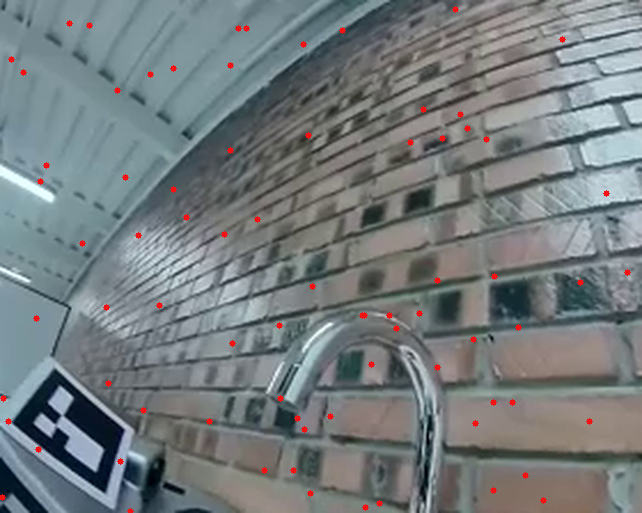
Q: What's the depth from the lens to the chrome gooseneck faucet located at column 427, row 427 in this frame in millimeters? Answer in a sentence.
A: From where the picture was taken, the chrome gooseneck faucet located at column 427, row 427 is about 218 millimetres away.
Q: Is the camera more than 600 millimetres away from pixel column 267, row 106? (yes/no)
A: yes
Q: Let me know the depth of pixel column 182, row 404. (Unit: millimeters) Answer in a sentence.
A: Seen from the camera, pixel column 182, row 404 lies at a depth of 649 millimetres.
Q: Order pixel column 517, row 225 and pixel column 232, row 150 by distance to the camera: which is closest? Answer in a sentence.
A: The nearer to the camera, of pixel column 517, row 225 and pixel column 232, row 150, is pixel column 517, row 225.
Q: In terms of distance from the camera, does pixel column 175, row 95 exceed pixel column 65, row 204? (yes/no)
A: no
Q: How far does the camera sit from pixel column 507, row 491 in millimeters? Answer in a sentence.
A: By my estimate, pixel column 507, row 491 is 212 millimetres from the camera.
